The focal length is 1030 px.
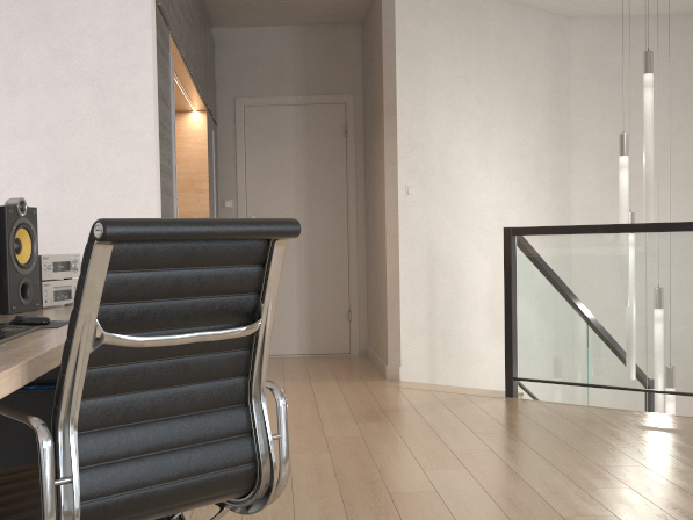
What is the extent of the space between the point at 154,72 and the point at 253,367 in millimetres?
2168

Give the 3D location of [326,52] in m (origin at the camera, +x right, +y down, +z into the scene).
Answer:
(-0.17, -1.68, 8.45)

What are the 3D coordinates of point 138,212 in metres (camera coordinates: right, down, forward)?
(-0.78, -0.18, 3.83)

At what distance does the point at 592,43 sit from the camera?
28.2 feet

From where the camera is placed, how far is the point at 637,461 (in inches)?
173

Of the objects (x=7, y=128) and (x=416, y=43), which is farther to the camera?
(x=416, y=43)

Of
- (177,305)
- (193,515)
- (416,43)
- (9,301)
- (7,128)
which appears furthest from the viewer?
(416,43)

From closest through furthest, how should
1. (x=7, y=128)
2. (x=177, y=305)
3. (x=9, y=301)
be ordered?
(x=177, y=305), (x=9, y=301), (x=7, y=128)

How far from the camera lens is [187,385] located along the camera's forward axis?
191cm

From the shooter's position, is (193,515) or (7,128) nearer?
(193,515)

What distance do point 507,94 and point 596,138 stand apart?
111cm

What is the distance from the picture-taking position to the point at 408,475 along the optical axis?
4146mm

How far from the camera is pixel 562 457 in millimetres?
4466

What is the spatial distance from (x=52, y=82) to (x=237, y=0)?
153 inches

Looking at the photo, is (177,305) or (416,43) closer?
(177,305)

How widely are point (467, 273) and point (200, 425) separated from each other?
18.7ft

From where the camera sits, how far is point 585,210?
8.62 meters

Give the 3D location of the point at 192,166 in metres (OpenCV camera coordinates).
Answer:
(-1.08, -0.65, 7.17)

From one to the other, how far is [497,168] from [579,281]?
82.3 inches

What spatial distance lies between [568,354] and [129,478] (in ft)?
14.6

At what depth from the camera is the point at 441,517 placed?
11.5 ft

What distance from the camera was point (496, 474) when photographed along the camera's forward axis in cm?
416

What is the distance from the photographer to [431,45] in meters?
7.18
